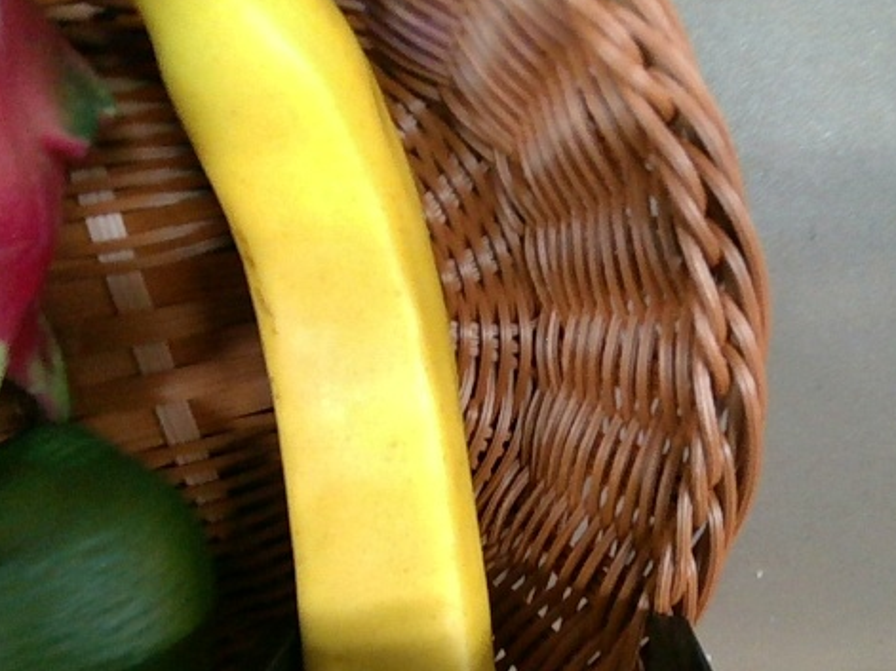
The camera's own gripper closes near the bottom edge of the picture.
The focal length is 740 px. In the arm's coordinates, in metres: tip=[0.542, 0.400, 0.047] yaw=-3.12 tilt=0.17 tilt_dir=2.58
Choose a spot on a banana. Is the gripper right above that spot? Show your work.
Banana: at (354, 409)
Spot straight below the gripper: (481, 639)
Error right in the image ≈ -0.023 m
Error up in the image ≈ 0.059 m
Image right, in the arm's axes = (cos(yaw), sin(yaw)) = (cos(-3.12), sin(-3.12)) = (-1.000, -0.022)
Image up, in the arm's axes = (-sin(yaw), cos(yaw)) = (0.022, -1.000)
Move = error right × image right + error up × image up = -0.023 × (-1.000, -0.022) + 0.059 × (0.022, -1.000) = (0.024, -0.058) m
Target = tip + move = (0.542, 0.400) + (0.024, -0.058) = (0.566, 0.342) m
Distance to move = √(0.024² + (-0.058)²) = 0.063 m
Lined up (within 0.02 m)? 0.063 ≥ 0.02, so no
